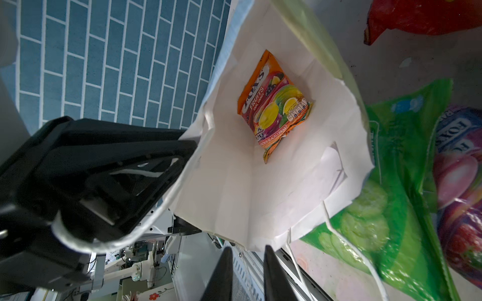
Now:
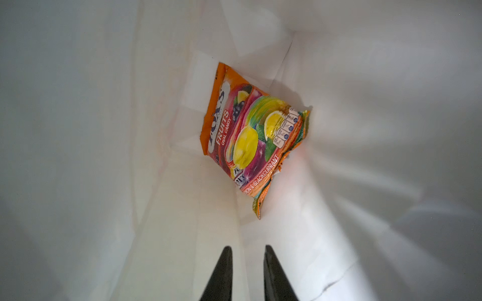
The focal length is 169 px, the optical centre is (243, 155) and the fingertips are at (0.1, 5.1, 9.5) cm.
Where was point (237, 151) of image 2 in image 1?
[263, 117]
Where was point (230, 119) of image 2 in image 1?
[263, 94]
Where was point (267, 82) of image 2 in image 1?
[295, 75]
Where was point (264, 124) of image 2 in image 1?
[285, 103]
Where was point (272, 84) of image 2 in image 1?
[298, 78]
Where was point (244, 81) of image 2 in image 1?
[279, 70]
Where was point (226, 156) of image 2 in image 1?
[254, 118]
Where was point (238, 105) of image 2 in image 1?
[271, 86]
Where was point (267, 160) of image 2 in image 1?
[280, 127]
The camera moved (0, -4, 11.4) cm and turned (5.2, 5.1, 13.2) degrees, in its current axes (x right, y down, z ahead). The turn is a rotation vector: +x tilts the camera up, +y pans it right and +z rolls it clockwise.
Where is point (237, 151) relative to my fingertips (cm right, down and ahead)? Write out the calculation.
In image 1: (263, 117)
Lens distortion: small, but non-square pixels can throw off triangulation
Depth ≈ 20.9 cm
Right of the camera = (x − centre x) × depth / focal length = (237 − 243) × 20.9 / 169 = -0.7 cm
Down from the camera = (y − centre y) × depth / focal length = (151 − 155) × 20.9 / 169 = -0.5 cm
Offset = (right, down, depth) − fingertips = (-0.7, -0.5, 20.9) − (0.1, 5.1, 9.5) = (-0.8, -5.6, 11.4) cm
Between the fingers? no
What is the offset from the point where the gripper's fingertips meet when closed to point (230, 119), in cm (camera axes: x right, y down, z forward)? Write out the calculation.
In image 1: (263, 94)
Lens distortion: small, but non-square pixels can throw off triangulation
Depth ≈ 21.7 cm
Right of the camera ≈ -1.6 cm
Down from the camera ≈ -4.3 cm
Offset = (right, down, depth) − fingertips = (-1.6, -4.3, 21.7) − (0.1, 5.1, 9.5) = (-1.7, -9.4, 12.2) cm
Between the fingers? no
